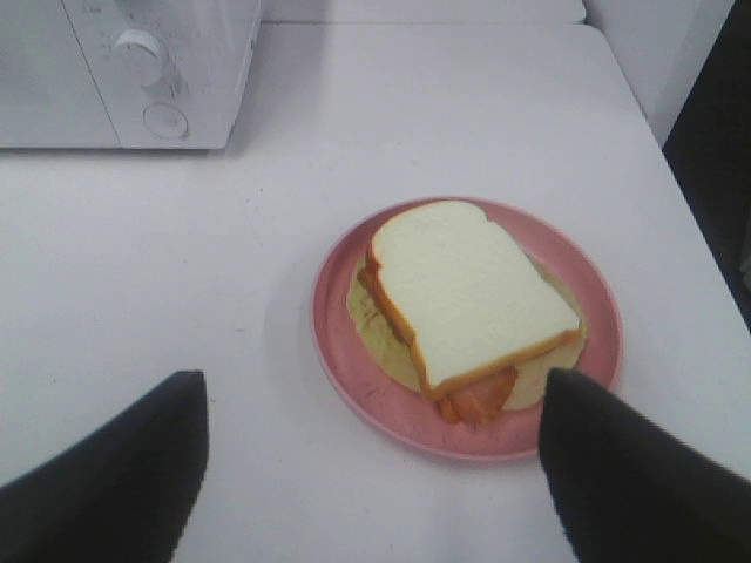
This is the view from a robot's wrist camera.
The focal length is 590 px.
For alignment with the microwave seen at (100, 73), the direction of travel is left.
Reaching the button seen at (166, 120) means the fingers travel 6.6 in to the left, 0.2 in up and 16.0 in forward.
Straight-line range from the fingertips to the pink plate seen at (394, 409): 10.3 in.
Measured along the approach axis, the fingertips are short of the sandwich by 8.9 in.
